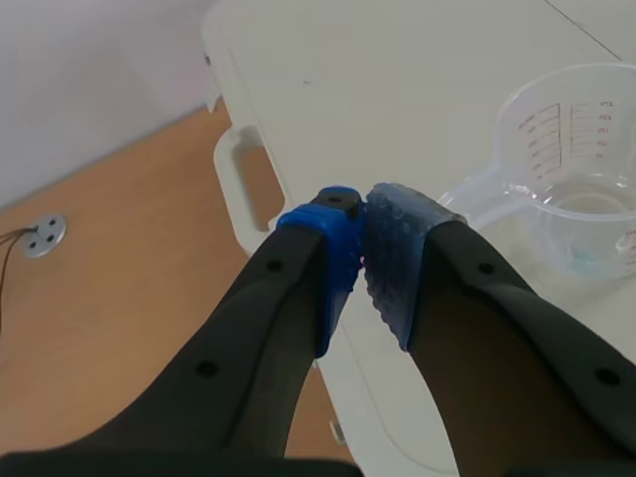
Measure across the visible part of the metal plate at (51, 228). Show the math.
Physical size ≈ 7.1 cm
Edge pixels: (25, 254), (62, 217)
Size in the image = √((62 − 25)² + (254 − 217)²) = 52 px
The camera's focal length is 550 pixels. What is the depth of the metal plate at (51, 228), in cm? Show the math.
Distance = focal length × physical size / size in the image = 550 × 7.1 / 52 = 75.1 cm
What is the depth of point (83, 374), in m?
0.615
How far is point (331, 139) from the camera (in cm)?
41.4
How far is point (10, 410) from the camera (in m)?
0.619
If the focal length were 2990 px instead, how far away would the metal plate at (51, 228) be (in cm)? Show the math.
Distance = focal length × physical size / size in the image = 2990 × 7.1 / 52 = 408.2 cm
